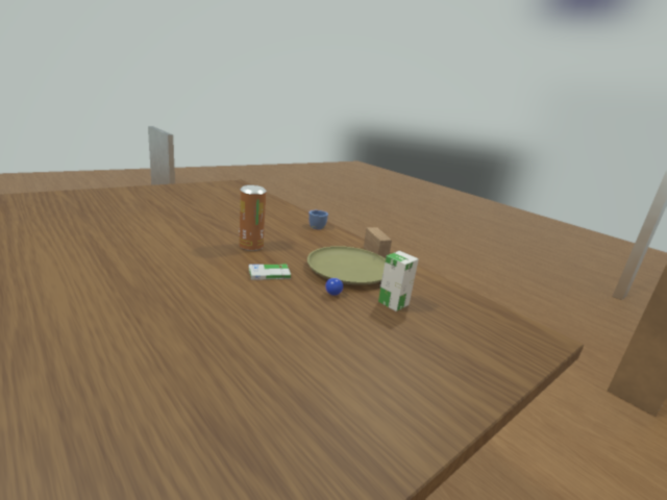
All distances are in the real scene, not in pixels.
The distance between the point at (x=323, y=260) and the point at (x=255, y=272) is 0.160 m.
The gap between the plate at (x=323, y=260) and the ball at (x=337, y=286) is 0.012 m.
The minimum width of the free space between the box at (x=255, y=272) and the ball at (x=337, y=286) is 0.078 m.
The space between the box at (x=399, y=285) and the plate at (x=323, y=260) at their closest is 0.034 m.
